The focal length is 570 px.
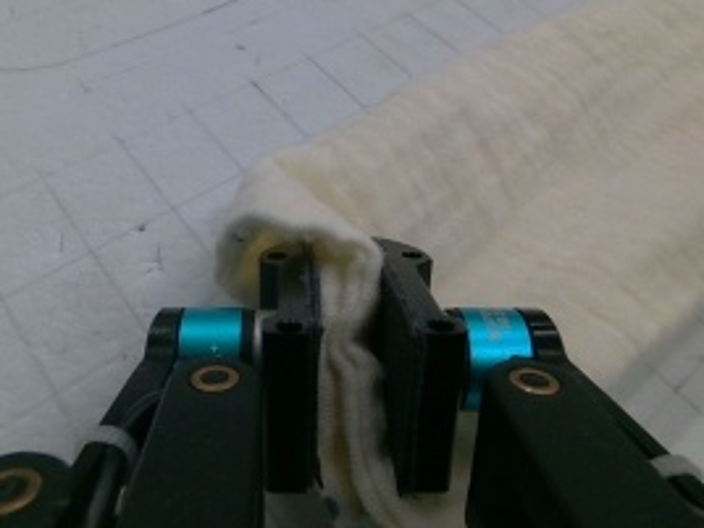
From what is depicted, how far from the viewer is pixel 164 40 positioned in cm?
15.5

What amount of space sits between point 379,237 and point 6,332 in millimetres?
75

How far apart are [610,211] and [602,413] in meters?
0.087

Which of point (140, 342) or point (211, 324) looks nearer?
point (211, 324)

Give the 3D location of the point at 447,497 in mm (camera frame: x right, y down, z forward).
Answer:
(14, 34, 86)

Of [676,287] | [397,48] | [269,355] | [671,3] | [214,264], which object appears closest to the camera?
[269,355]

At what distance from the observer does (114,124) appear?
0.445 feet

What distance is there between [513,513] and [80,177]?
11.1cm

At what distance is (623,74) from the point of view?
0.595 ft

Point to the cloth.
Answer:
(579,145)

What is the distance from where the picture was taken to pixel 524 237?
13.2cm

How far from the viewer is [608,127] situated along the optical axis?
17.1 centimetres

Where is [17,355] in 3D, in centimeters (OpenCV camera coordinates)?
(-6.4, 1.8, 10.2)

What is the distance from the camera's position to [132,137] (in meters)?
0.135

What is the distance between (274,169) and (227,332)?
1.79 inches

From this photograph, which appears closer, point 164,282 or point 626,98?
point 164,282

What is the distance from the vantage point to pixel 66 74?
0.142 m

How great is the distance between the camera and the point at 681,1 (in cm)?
20.5
